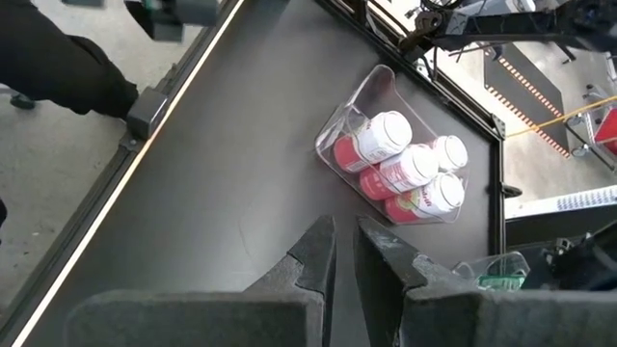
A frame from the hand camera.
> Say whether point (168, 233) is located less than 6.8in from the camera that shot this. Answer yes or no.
No.
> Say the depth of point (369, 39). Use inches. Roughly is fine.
Approximately 27in.
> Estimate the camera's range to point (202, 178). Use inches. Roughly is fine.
Approximately 16in.
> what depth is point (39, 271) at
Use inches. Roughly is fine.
Approximately 12in.
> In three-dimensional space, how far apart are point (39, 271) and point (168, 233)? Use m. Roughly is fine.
Approximately 0.12m.
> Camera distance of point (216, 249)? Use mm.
Approximately 398mm.
